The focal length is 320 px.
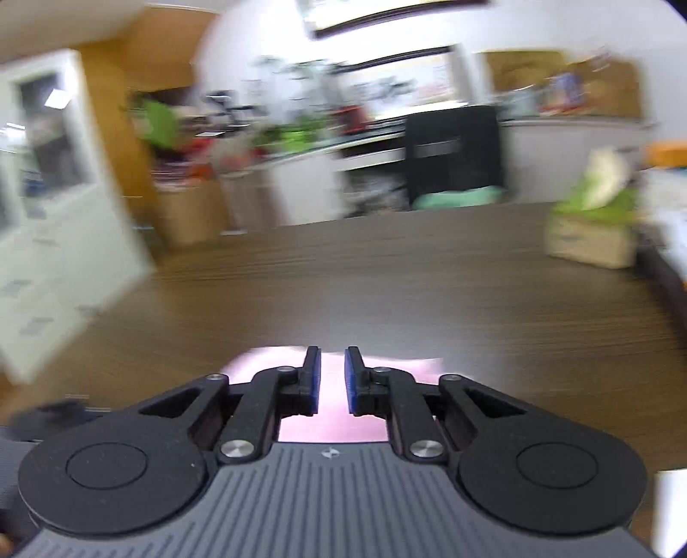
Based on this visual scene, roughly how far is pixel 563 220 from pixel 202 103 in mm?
2645

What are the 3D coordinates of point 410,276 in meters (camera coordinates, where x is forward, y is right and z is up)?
(0.337, 0.082, 0.005)

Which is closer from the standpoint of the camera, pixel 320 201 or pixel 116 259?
pixel 116 259

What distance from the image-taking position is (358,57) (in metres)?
1.636

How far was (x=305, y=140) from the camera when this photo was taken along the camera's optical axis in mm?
1598

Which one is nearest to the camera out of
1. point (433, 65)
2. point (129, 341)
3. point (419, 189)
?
point (129, 341)

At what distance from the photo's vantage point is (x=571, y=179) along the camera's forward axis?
3.613 feet

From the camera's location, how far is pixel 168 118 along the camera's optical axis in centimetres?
184.0

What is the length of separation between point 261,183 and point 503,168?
50.84 inches

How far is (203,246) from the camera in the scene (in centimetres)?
68.7

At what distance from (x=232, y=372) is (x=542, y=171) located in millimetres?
1472

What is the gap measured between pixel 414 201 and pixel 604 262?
909 millimetres

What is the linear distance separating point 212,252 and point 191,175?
1761 millimetres

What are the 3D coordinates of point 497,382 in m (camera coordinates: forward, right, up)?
(0.187, 0.109, -0.068)

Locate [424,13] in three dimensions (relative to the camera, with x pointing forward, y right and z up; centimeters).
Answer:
(134.1, 53.2, 159.2)

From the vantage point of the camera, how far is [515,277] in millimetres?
281

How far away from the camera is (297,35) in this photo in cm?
164.9

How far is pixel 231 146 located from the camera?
145.9cm

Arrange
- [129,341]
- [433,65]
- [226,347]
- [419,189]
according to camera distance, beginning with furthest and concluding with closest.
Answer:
[433,65]
[419,189]
[129,341]
[226,347]

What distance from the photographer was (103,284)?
1.107 meters

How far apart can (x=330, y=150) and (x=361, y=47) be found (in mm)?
846

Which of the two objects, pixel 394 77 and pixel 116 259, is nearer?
pixel 116 259

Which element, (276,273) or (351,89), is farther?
(351,89)
